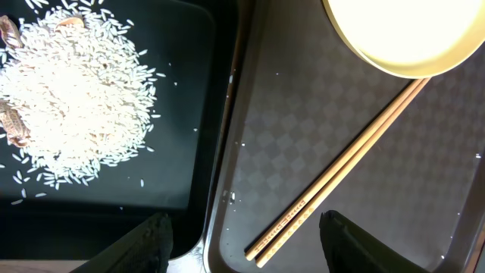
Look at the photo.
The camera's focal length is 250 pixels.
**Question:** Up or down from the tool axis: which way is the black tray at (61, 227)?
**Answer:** down

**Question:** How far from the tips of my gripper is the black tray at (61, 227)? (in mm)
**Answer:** 151 millimetres

